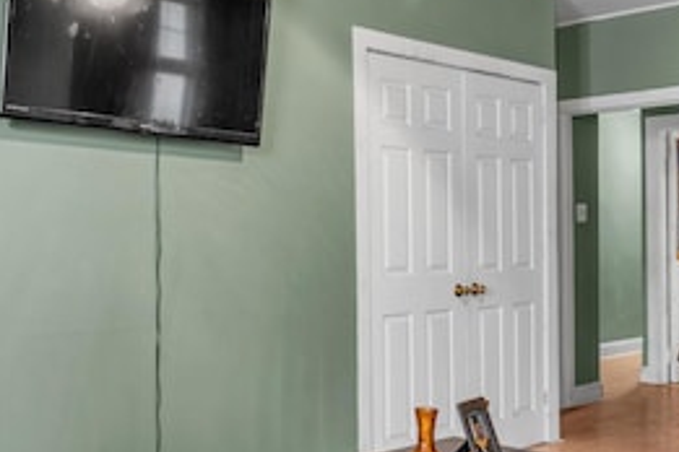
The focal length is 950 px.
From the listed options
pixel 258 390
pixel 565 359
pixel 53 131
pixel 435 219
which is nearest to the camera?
pixel 53 131

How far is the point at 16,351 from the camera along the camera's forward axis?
3072mm

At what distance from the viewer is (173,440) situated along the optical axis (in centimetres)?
356

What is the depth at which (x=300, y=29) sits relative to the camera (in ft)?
13.5

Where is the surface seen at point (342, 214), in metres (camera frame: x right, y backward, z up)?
(0.00, -4.31, 0.05)

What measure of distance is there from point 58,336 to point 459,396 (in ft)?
7.82

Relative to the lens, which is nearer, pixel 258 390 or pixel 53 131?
pixel 53 131

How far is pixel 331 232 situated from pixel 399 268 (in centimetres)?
50

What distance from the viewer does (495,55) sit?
5.25m

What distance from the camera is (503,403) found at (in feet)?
17.2

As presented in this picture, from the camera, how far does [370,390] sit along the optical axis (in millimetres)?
4428

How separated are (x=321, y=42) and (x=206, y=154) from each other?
0.85 meters

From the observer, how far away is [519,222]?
539cm

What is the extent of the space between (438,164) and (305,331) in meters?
1.22

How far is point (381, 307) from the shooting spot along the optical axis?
4.50m

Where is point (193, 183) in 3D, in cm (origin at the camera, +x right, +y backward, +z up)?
(-57, -366, 17)

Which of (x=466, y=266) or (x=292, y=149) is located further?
(x=466, y=266)

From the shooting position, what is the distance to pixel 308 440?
413cm

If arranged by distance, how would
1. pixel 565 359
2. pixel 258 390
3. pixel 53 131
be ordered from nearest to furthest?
pixel 53 131 → pixel 258 390 → pixel 565 359

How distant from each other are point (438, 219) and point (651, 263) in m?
3.87

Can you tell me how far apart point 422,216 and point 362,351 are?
2.52ft

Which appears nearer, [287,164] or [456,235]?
[287,164]

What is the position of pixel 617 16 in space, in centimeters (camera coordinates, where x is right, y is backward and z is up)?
(177, -643, 136)
